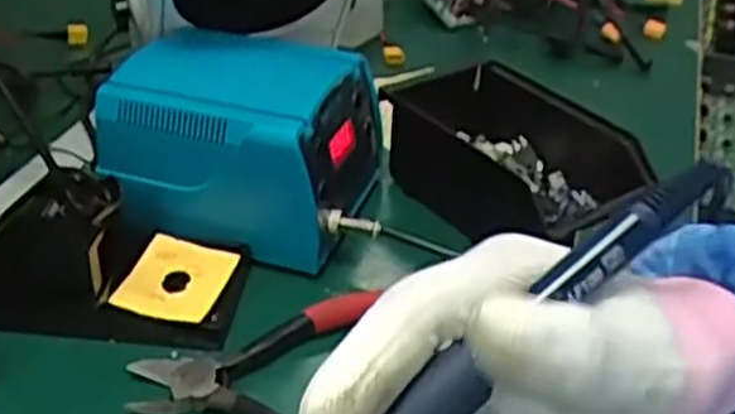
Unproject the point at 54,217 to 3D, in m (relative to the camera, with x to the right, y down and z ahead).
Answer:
(-0.163, 0.006, 0.469)

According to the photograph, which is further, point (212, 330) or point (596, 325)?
point (212, 330)

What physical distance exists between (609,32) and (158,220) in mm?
514

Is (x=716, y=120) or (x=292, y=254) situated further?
(x=716, y=120)

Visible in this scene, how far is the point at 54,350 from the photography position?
480 mm

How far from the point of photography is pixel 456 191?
566 mm

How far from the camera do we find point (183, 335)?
0.480m

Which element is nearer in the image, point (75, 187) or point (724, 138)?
point (75, 187)

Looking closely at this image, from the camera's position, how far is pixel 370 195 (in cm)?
63.7

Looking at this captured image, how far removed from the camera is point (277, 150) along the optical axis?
1.619 feet

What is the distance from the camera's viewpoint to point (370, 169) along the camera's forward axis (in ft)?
2.027

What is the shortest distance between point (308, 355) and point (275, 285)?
0.069 metres

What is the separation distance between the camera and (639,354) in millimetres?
234

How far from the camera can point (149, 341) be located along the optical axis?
1.588ft

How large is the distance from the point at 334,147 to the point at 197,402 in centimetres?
18.2

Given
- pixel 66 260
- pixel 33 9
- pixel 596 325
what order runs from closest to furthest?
pixel 596 325 → pixel 66 260 → pixel 33 9

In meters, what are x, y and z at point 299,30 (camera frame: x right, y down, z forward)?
(-0.051, -0.133, 0.678)

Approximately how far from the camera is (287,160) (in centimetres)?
49.6

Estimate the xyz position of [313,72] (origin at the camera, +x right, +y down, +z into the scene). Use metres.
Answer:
(-0.034, -0.085, 0.566)

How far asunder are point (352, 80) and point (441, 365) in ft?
1.181

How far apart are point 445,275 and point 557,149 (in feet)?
1.516

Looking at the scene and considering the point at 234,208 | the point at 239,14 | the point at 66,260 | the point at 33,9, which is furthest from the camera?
the point at 33,9
